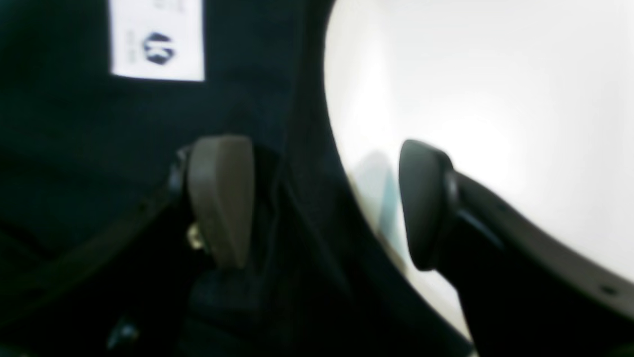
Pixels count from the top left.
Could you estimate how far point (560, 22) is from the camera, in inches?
Its depth is about 5.2 inches.
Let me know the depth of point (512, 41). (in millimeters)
About 131 millimeters.
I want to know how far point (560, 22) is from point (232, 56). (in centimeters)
Just about 14.0 centimeters.
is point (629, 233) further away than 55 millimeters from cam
Yes.
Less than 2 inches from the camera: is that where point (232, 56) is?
No.
